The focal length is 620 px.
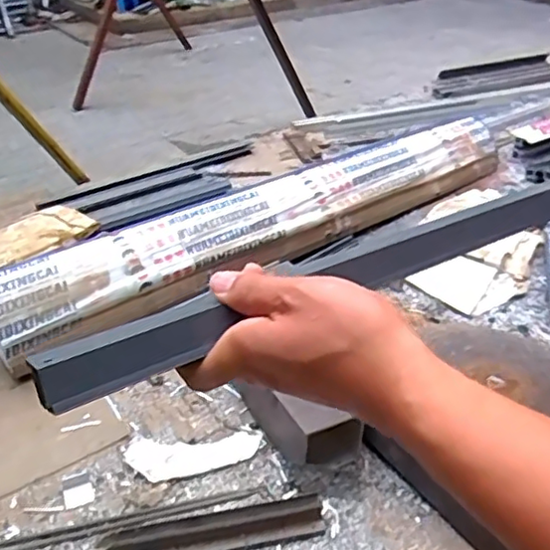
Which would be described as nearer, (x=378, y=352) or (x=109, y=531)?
(x=378, y=352)

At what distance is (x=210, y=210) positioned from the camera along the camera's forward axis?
976 millimetres

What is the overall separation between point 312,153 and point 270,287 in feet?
3.548

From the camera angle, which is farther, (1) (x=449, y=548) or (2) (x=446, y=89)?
(2) (x=446, y=89)

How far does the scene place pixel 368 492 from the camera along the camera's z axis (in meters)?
0.702

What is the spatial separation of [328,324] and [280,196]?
71.9 centimetres

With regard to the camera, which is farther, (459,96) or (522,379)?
(459,96)

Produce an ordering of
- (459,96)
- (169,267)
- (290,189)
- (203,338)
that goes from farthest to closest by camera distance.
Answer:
(459,96)
(290,189)
(169,267)
(203,338)

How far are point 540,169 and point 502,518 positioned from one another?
115.9cm

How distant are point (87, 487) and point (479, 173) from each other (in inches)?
38.01

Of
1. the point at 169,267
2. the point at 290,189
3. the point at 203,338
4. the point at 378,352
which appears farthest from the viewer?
the point at 290,189

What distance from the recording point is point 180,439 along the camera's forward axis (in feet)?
2.489

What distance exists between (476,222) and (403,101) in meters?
1.227

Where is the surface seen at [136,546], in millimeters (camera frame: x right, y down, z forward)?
(-139, 273, 633)

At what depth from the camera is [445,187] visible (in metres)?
1.222

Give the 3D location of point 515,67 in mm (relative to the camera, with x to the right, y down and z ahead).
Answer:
(691, -597, 1759)

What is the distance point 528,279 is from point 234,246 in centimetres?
49.8

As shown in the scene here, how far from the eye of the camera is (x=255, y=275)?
0.365 metres

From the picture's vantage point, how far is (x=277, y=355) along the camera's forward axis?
1.107 feet

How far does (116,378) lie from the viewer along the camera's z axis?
1.125ft

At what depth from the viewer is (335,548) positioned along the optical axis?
0.645 meters

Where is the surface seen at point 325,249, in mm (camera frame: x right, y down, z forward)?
(87, -45, 1059)

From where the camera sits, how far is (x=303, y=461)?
0.687 m
